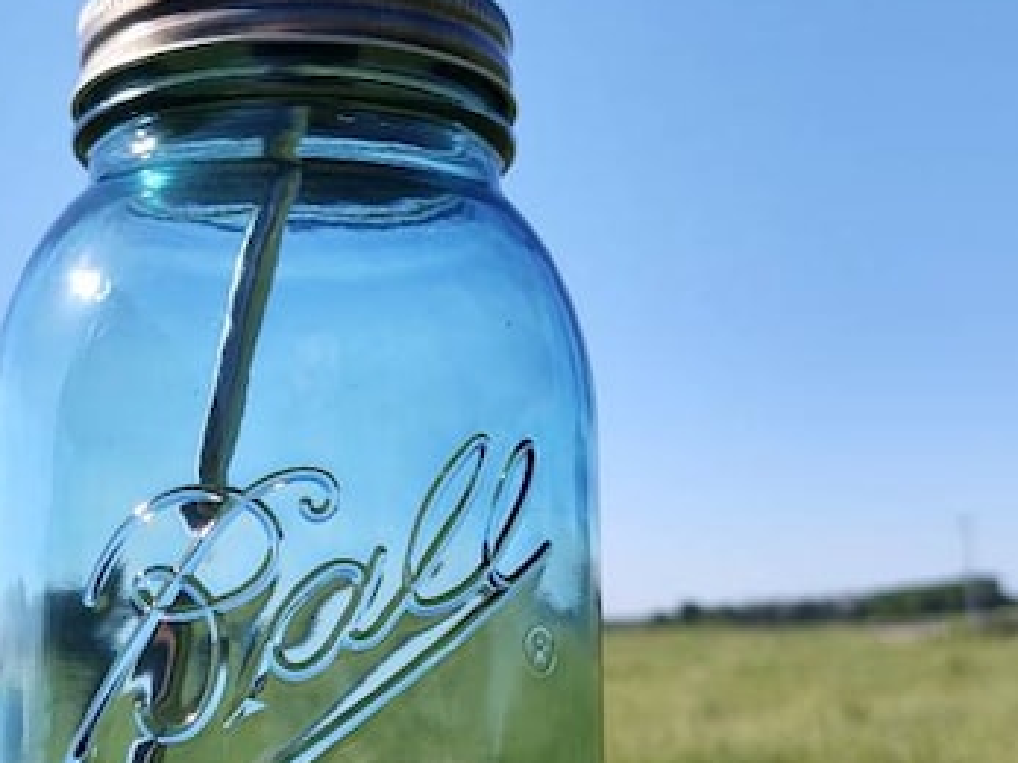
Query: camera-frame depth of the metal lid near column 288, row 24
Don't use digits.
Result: Seventeen inches
